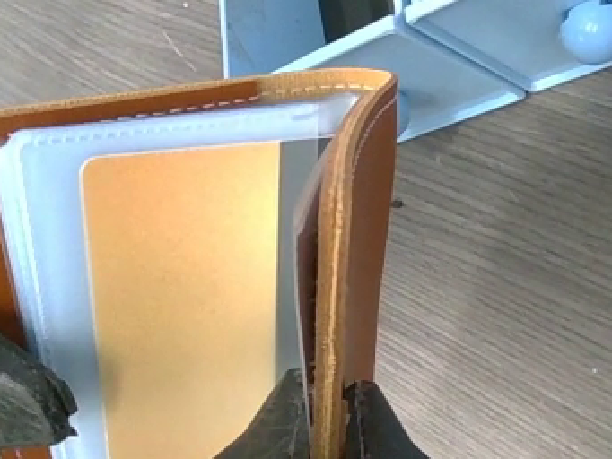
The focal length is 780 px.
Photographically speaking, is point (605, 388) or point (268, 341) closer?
point (268, 341)

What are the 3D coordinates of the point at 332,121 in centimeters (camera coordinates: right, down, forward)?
(0.4, -1.4, 10.7)

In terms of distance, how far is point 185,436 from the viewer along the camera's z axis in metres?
0.133

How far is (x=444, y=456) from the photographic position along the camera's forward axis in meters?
0.272

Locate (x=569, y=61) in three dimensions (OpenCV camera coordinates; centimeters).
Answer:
(8.4, -5.3, 24.8)

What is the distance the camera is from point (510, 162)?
10.69 inches

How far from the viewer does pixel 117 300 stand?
126 millimetres

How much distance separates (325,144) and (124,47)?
35.3cm

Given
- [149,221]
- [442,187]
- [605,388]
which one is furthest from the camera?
[442,187]

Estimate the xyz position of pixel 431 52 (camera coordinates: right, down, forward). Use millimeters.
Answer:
(37, -51, 231)

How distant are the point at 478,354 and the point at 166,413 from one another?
0.162 meters

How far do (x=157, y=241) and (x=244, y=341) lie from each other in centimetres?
2.1

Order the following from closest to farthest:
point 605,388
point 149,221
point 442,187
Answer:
point 149,221, point 605,388, point 442,187

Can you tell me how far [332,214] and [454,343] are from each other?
7.39 inches

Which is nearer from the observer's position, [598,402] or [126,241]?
[126,241]

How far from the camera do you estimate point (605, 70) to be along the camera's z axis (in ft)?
0.831

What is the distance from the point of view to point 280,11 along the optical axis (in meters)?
0.292

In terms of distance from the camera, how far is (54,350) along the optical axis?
5.19 inches

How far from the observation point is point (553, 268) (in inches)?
10.07

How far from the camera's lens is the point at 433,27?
217 millimetres

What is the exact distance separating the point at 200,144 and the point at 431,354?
190mm

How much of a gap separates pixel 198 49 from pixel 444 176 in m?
0.161
